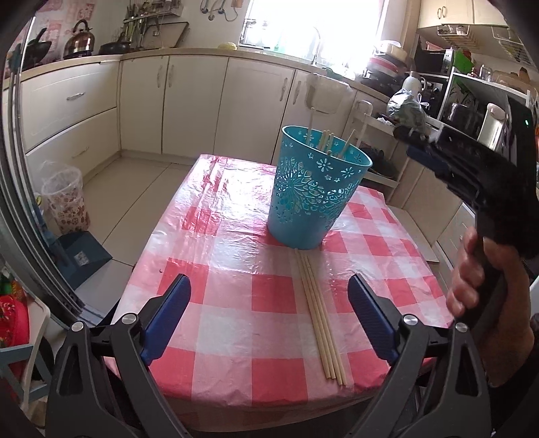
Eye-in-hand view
The estimated distance from the teal cut-out basket near column 315, row 184 to the plastic bag near column 403, row 107 is 96 cm.
The plastic bag near column 403, row 107 lies at roughly 76 cm from the camera.
The teal cut-out basket measures 11 cm across.
